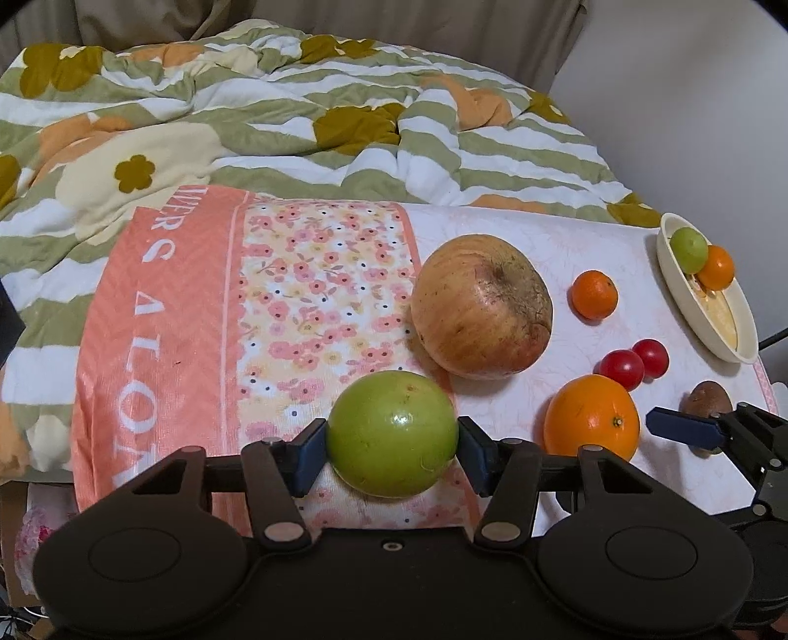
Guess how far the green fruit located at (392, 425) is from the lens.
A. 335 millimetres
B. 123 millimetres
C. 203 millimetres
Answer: B.
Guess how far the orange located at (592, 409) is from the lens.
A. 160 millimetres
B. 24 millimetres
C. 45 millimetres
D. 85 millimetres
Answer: A.
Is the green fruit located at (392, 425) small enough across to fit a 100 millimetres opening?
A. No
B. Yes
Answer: B.
